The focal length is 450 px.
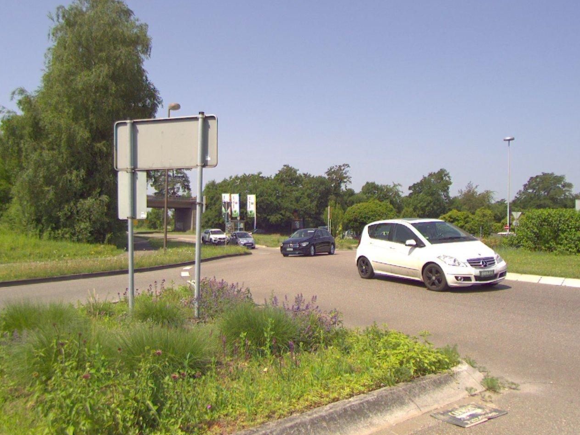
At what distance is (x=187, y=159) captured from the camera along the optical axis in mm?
6840

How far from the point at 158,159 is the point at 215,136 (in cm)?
97

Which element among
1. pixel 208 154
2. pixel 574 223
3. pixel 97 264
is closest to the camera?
pixel 208 154

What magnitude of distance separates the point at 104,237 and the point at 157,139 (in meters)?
25.7

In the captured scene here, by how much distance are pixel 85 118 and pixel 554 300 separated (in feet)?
95.4

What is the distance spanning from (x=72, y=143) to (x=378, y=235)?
23.9 metres

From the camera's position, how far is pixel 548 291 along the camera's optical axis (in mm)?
9546

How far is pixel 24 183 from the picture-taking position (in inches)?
1095

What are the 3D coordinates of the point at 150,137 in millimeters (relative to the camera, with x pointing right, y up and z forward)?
(-2202, 1216, 6962)

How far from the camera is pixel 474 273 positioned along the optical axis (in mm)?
10702

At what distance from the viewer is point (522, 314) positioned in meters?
7.54

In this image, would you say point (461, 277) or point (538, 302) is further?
point (461, 277)

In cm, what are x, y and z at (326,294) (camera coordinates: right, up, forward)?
(73, -154, 949)

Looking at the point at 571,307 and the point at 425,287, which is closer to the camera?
the point at 571,307

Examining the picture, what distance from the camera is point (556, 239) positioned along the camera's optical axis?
18353 mm

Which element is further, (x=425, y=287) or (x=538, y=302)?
(x=425, y=287)

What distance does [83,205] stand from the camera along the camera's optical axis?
95.7 ft

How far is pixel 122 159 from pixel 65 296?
3.54 meters

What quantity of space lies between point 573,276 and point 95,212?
26.5 metres

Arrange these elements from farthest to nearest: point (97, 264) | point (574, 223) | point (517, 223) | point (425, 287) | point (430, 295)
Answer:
1. point (517, 223)
2. point (574, 223)
3. point (97, 264)
4. point (425, 287)
5. point (430, 295)

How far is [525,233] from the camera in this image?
19225 millimetres

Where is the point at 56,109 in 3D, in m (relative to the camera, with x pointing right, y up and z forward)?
(-16.21, 7.23, 30.03)

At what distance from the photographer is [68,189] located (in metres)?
28.9
